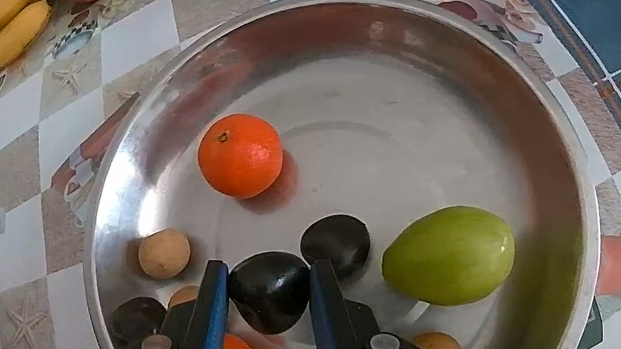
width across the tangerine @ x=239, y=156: 39 millimeters
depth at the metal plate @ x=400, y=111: 185 millimeters
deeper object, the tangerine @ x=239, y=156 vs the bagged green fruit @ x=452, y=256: the tangerine
